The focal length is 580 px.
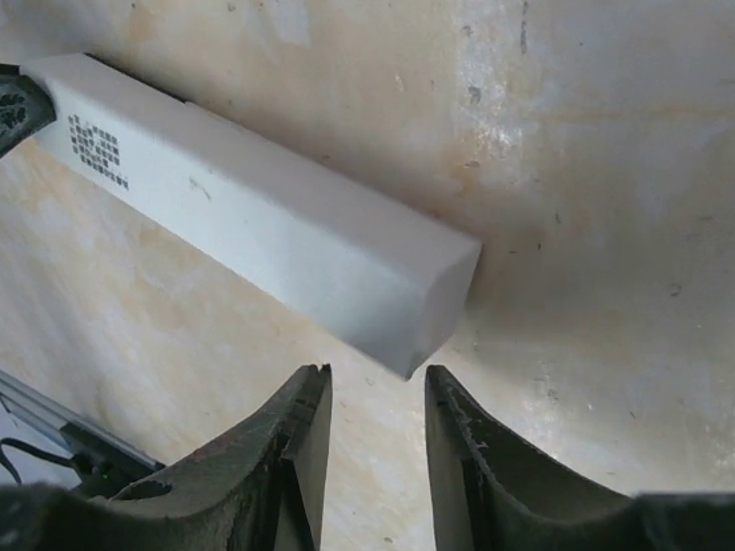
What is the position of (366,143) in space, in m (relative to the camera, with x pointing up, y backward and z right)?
(0.032, -0.141, 0.000)

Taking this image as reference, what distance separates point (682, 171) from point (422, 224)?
0.178 ft

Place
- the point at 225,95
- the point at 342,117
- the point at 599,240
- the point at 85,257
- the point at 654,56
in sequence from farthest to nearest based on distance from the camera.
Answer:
1. the point at 85,257
2. the point at 225,95
3. the point at 342,117
4. the point at 599,240
5. the point at 654,56

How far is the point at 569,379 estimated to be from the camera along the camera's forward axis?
13.6 cm

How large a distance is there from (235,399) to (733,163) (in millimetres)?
222

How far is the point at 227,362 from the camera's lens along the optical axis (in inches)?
9.79

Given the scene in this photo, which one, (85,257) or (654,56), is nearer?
(654,56)

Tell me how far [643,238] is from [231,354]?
17.9 centimetres

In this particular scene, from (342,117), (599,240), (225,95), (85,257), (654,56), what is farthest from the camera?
(85,257)

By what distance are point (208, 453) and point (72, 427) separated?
466mm

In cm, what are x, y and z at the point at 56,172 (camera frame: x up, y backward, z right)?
(4.6, -26.2, -13.8)

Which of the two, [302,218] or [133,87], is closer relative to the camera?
[302,218]

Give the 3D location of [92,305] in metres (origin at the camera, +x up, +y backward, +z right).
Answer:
(-0.017, -0.319, -0.150)

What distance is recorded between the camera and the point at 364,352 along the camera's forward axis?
0.13 m

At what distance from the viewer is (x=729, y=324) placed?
0.347 feet

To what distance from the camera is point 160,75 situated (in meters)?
0.18

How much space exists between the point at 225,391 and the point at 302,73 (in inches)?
6.60

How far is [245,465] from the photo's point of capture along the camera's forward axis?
0.267 ft

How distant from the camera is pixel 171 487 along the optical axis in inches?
2.84

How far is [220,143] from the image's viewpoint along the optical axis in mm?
152

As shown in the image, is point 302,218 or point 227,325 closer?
point 302,218

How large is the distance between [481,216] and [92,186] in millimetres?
185

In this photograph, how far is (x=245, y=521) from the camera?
6.3cm
